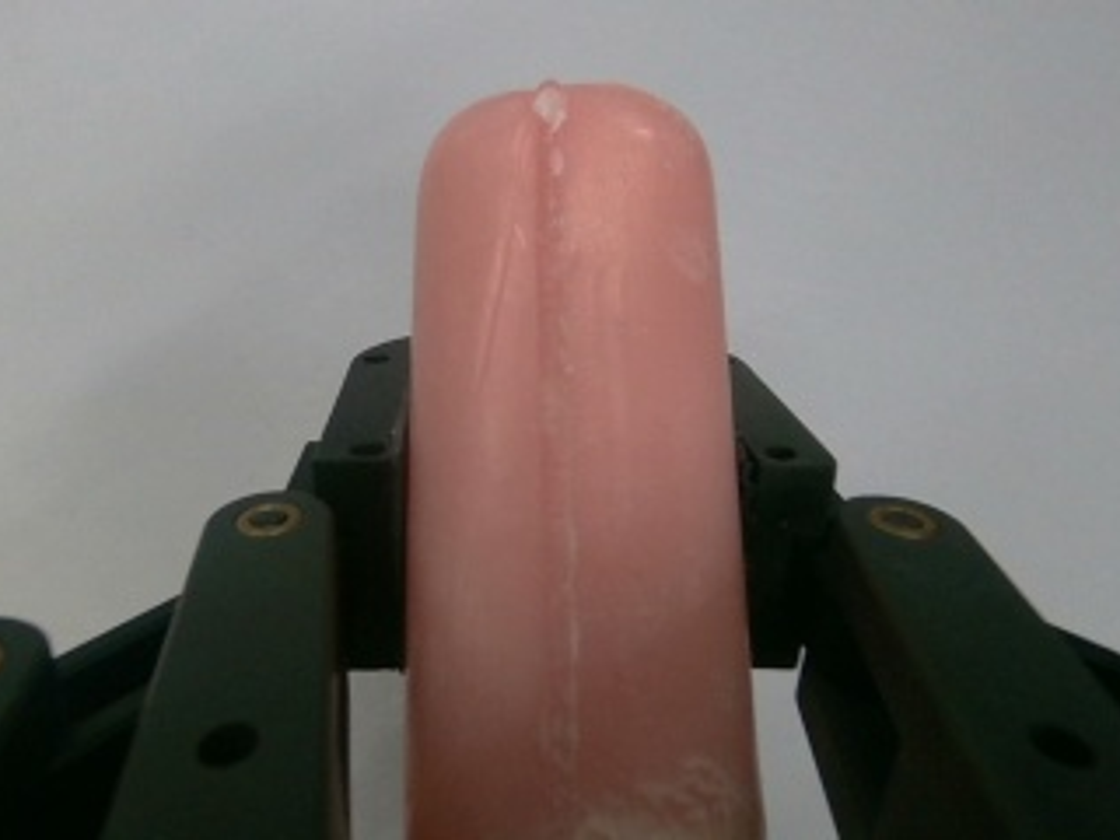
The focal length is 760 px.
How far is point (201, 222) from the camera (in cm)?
16.8
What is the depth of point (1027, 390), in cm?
17.0
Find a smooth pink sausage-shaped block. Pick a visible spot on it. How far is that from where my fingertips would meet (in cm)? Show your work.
Where the fingertips would meet: at (527, 387), depth ≈ 10.8 cm
Smooth pink sausage-shaped block: at (579, 663), depth ≈ 6.8 cm
Forward = object depth - fingertip depth = 6.8 - 10.8 = -4.0 cm
Right of the fingertips ≈ 0.3 cm
Down from the fingertips ≈ 2.6 cm
Straight-line distance = sqrt(forward^2 + right^2 + down^2) = sqrt((-4.0)^2 + 0.3^2 + 2.6^2) = 4.8 cm
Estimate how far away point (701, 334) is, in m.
0.079
